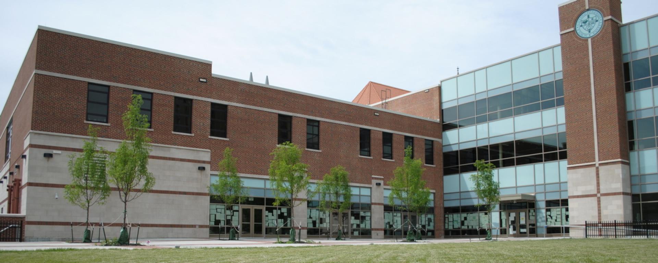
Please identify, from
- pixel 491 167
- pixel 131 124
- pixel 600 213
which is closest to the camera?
pixel 131 124

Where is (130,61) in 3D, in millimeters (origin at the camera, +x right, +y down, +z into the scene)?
(-11140, -3925, 31578)

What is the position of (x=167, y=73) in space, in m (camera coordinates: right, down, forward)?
(-9.41, -3.39, 32.91)

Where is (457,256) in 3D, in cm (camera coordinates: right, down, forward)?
(328, 321, 1447)

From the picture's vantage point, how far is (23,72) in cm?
3275

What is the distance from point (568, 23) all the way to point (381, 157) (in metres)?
15.9

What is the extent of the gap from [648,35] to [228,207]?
27.8 m

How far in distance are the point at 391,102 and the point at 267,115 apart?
55.5ft

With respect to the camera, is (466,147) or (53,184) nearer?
(53,184)

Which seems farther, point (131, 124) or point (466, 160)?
point (466, 160)

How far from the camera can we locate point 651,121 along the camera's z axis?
34.2m

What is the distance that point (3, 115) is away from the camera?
40469 mm

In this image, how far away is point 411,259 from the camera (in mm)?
13586

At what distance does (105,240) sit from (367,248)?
12933 mm

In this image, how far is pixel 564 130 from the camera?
3750 centimetres

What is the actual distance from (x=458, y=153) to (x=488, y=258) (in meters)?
31.8

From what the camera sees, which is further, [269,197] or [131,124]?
[269,197]

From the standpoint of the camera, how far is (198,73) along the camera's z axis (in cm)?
3412

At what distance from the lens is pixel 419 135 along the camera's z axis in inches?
1770

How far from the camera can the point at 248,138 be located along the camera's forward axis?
117ft

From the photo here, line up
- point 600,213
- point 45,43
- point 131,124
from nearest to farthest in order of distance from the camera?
1. point 131,124
2. point 45,43
3. point 600,213

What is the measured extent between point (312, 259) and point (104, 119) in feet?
69.3

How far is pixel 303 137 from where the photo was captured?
1505 inches
